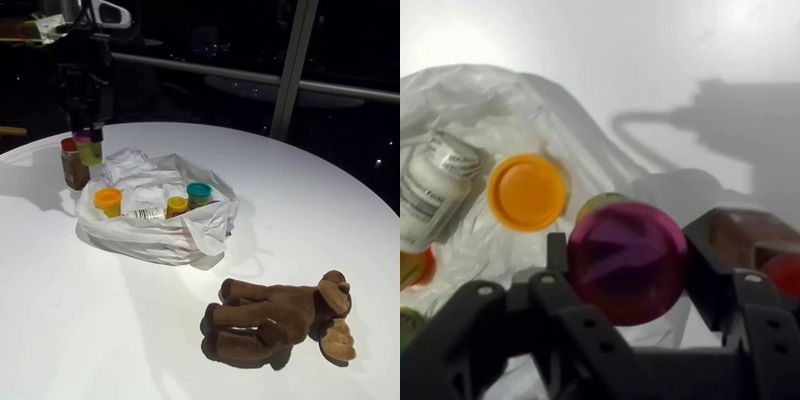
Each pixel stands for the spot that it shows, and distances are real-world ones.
est. distance point (772, 242) to point (474, 258) ... 8.4 inches.
distance camera to the white bottle located at (426, 193) ... 10.5 inches.
direct distance the orange-lidded tub located at (527, 192)–the white bottle located at (426, 193) ... 2.8 inches.
the orange-lidded tub located at (527, 192)-point (448, 224) closer to camera ... The orange-lidded tub located at (527, 192).
